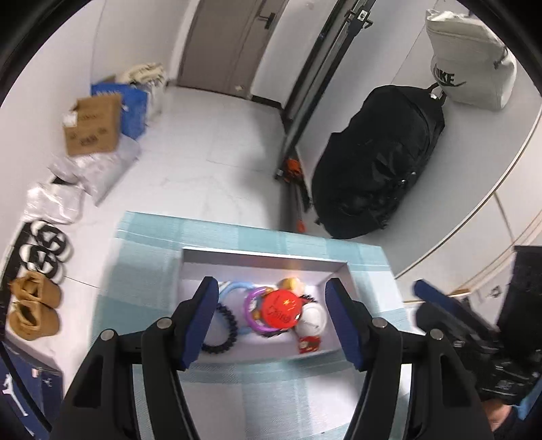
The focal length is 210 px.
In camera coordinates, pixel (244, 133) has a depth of 54.6in.
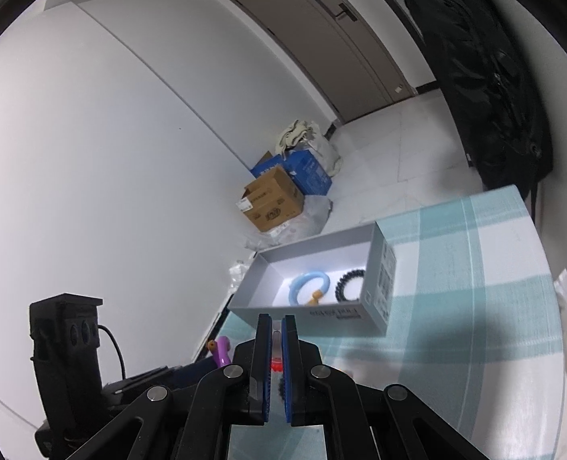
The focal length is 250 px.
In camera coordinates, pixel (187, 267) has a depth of 41.6in.
